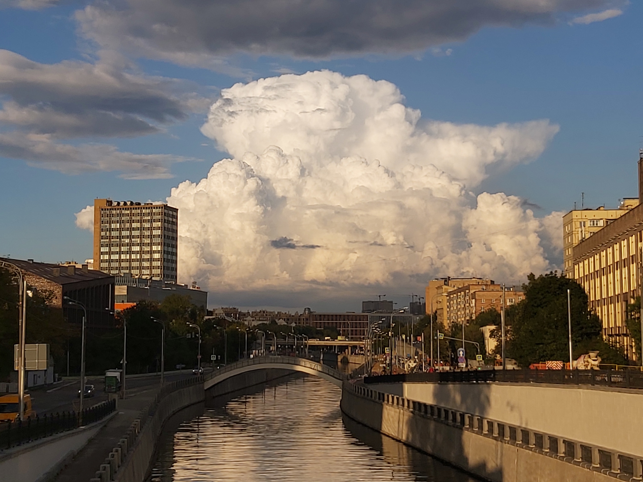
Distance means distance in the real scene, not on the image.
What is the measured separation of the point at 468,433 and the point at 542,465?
16244mm

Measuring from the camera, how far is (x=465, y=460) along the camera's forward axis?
2208 inches

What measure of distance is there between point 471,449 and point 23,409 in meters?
24.9

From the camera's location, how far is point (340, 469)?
6172 cm

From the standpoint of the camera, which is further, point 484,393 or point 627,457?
point 484,393

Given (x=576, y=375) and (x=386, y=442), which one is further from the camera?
(x=386, y=442)

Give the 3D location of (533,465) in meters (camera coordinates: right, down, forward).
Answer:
(8.80, 9.30, 40.78)

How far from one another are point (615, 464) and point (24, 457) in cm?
1902

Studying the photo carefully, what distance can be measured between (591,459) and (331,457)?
3707 cm

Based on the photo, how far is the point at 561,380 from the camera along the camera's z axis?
50156 millimetres

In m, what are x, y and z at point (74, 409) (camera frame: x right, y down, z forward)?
(-18.23, 12.46, 72.69)

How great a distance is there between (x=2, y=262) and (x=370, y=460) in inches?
1119

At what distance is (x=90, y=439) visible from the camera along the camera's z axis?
4994 cm

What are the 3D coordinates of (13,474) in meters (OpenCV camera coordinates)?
(-9.22, 6.99, 29.50)

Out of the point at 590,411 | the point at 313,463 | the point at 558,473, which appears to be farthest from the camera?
the point at 313,463

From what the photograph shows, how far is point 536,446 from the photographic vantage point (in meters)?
41.3

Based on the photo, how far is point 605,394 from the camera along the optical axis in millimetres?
42281

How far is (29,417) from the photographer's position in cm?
3891

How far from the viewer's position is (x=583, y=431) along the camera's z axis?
45500 mm

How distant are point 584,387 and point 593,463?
12.2 meters

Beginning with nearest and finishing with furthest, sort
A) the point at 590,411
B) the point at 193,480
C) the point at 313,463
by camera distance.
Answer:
the point at 590,411 < the point at 193,480 < the point at 313,463

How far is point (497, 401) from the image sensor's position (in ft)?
210

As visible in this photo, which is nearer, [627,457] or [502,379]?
[627,457]
